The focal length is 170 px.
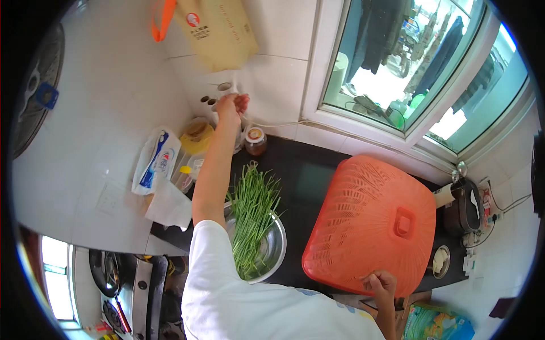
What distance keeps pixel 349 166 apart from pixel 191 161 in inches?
23.16

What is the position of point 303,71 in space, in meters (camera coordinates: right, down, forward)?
(0.071, -0.291, 0.433)

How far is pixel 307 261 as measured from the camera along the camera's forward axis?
53.4 cm

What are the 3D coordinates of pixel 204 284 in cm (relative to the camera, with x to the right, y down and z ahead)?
(-9.7, 14.7, 17.8)

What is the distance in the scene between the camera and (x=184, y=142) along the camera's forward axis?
64.6 cm

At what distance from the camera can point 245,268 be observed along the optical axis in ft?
1.75

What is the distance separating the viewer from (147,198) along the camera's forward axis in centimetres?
48.5

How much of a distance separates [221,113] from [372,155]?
0.61 metres

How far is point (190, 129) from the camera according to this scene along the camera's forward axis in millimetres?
660

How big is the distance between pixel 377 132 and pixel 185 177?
0.77 metres

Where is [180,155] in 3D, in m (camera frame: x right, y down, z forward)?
(-0.372, -0.066, 0.588)

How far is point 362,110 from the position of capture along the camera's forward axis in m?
0.65

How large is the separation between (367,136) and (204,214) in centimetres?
61.4

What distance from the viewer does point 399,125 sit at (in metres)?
0.66

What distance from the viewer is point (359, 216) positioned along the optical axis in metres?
0.47

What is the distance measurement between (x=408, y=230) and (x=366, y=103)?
581mm

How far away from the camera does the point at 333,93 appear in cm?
58.5
